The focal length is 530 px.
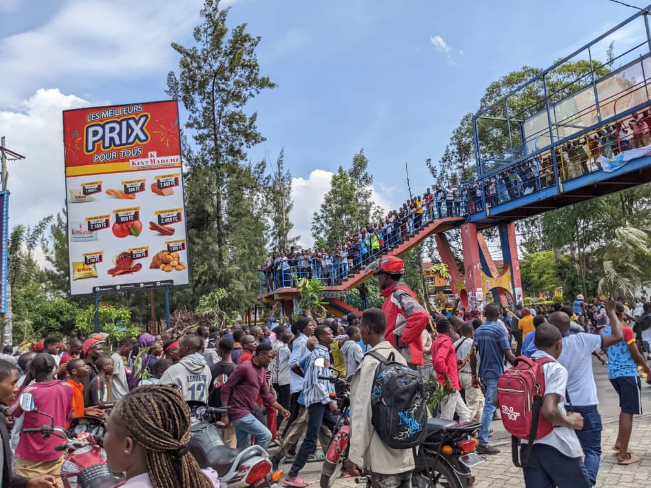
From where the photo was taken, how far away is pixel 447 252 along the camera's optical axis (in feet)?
69.1

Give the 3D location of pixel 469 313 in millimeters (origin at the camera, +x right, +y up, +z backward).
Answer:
(4072, -1967, -14891)

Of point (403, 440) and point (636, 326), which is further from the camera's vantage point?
point (636, 326)

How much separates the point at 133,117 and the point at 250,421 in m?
14.8

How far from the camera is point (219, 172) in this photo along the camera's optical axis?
90.7 ft

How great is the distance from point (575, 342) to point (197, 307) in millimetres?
22216

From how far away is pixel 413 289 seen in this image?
88.5 feet

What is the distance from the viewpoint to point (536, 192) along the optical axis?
1689cm

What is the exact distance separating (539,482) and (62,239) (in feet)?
120

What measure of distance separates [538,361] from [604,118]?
14.6 m

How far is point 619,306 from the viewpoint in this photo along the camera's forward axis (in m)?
6.11

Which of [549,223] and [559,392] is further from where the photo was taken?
[549,223]

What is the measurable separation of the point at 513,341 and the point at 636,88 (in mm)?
9120

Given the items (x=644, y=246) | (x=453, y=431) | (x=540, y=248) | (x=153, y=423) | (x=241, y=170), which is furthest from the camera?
(x=540, y=248)

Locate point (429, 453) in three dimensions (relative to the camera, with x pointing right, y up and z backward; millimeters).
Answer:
(825, -1657, -4156)

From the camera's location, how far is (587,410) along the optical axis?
14.7ft

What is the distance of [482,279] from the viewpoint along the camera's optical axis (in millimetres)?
18875

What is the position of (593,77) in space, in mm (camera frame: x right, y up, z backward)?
(7221, 4475, -14141)

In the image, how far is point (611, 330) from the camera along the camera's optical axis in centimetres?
462

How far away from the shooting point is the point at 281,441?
283 inches

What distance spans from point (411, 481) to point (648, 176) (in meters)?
14.5

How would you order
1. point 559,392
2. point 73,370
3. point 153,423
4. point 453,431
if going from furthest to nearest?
point 73,370 → point 453,431 → point 559,392 → point 153,423

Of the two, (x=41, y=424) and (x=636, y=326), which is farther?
(x=636, y=326)
